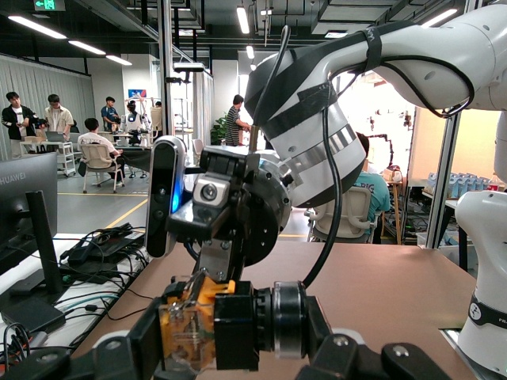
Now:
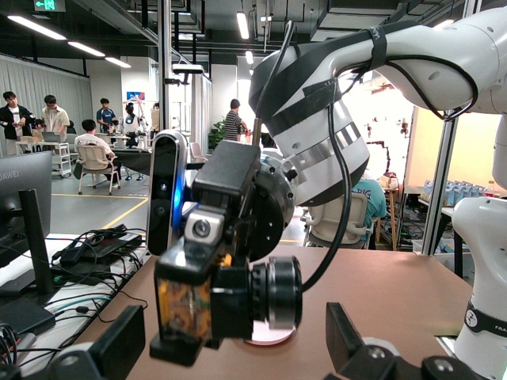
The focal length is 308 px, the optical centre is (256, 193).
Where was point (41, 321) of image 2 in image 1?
[52, 320]
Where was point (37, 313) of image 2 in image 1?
[48, 312]
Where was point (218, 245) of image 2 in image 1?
moved
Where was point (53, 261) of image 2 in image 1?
[61, 261]
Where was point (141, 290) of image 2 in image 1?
[147, 288]
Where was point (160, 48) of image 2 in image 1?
[161, 46]
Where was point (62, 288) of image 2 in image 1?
[70, 287]
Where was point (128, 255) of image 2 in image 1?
[134, 253]
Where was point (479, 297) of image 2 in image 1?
[483, 290]
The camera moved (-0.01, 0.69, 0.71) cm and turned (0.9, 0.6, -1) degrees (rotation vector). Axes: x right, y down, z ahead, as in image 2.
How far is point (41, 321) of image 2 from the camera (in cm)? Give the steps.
Same point in image 1: (52, 320)
Lens distortion: small
Corrected for the turn = (52, 320) rotated by (-0.9, -0.6, 1) degrees = (44, 323)
Disparity in x = 44 − 41 = 3 px, too small to triangulate
Depth by eye ≈ 76.4 cm
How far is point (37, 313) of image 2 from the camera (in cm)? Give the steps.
Same point in image 1: (48, 312)
Lens distortion: small
Corrected for the turn = (48, 312) rotated by (-0.9, -0.6, 1) degrees = (40, 315)
Disparity in x = 40 − 37 = 3 px, too small to triangulate
Depth by eye ≈ 79.6 cm
